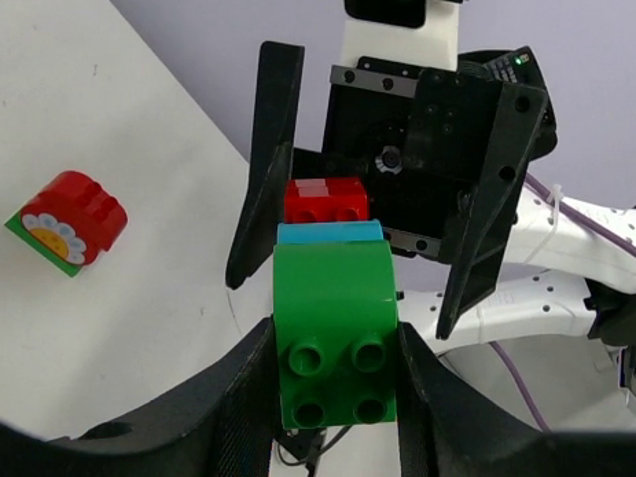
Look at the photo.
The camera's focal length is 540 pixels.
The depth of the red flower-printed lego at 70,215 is forty-two centimetres.
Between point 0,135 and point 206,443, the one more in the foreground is point 206,443.
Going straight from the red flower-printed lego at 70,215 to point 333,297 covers thirty-four centimetres.
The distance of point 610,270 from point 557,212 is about nine centimetres.
